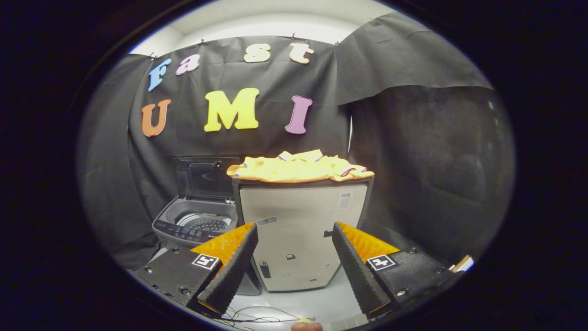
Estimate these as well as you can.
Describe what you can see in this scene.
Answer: A two-jaw gripper with orange and black fingers points toward a pale, box-shaped unit with yellow cloth on top. A dark top-loading washing machine with its lid open stands to the left. Black fabric covers the walls, and colourful letters hang on it.
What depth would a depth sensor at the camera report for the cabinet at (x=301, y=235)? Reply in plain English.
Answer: 395 millimetres.
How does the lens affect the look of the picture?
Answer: It gives a round fisheye view with black around the edges.
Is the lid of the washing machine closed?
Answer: No, it's open.
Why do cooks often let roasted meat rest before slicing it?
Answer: Resting helps the meat hold on to its juices when it is cut.
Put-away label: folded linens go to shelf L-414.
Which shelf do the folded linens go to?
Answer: Shelf L-414.
